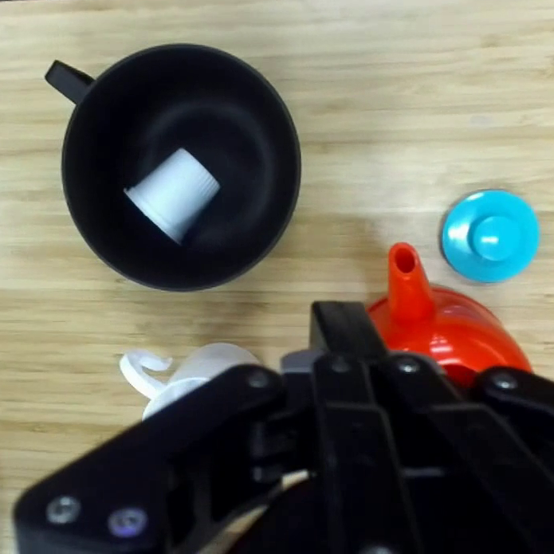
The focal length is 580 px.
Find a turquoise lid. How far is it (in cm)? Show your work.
Pixel: (490, 225)
Endpoints: (442, 236), (539, 236)
Apparent size = 539 − 442 = 97 px
Real size ≈ 5.8 cm
Depth = focal length × real size ÷ apparent size = 580 × 5.8 ÷ 97 = 34.7 cm
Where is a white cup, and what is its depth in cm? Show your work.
Pixel: (171, 196)
Endpoints: (149, 219), (202, 165)
Apparent size = √((202 − 149)² + (219 − 165)²) = 76 px
Real size ≈ 4.6 cm
Depth = focal length × real size ÷ apparent size = 580 × 4.6 ÷ 76 = 35.1 cm
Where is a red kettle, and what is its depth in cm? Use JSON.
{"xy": [430, 320], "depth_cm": 31.8}
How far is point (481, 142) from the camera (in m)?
0.367
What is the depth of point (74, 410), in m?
0.431
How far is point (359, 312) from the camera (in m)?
0.158
